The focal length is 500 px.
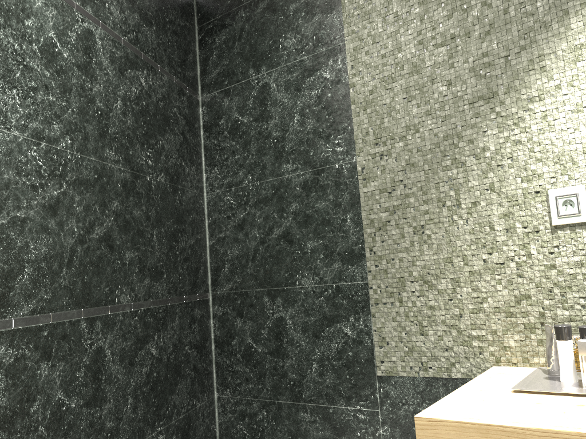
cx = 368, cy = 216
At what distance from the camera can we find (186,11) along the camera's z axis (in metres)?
2.81

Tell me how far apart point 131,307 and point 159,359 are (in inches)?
12.2

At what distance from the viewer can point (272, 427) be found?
8.08 ft

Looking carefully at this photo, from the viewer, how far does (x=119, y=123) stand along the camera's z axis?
6.75ft

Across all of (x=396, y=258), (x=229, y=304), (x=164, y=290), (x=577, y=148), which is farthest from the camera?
(x=229, y=304)

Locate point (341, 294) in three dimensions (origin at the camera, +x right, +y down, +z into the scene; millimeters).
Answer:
(-119, 356, 2272)

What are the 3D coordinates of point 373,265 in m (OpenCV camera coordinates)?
(0.02, 0.22, 2.19)

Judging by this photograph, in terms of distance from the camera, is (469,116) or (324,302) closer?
(469,116)

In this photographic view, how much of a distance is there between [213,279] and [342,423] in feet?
3.48

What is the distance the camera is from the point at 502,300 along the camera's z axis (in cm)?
187

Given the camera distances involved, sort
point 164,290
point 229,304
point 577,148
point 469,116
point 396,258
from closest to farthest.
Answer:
point 577,148 → point 469,116 → point 396,258 → point 164,290 → point 229,304

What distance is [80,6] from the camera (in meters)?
1.88

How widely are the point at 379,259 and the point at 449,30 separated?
1.00 metres

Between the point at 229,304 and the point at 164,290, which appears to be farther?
the point at 229,304

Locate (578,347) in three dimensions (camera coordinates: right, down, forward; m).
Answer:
(0.62, 0.39, 1.47)

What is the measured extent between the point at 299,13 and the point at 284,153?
70cm

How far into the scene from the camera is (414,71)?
2114 mm

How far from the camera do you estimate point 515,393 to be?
147cm

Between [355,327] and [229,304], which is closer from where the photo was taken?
[355,327]

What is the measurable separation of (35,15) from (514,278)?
187 centimetres

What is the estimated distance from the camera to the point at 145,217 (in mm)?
2176

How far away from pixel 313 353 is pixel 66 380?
1.03m

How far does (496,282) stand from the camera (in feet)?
6.18
